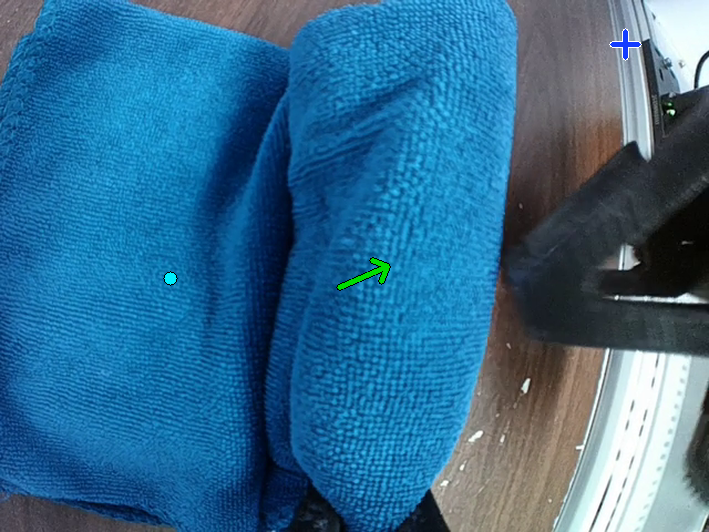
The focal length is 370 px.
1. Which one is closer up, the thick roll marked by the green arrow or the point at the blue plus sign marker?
Going with the thick roll marked by the green arrow.
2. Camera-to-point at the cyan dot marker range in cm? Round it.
Roughly 9 cm from the viewpoint.
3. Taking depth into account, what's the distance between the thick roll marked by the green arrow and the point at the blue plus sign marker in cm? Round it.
Best guess: 34 cm.
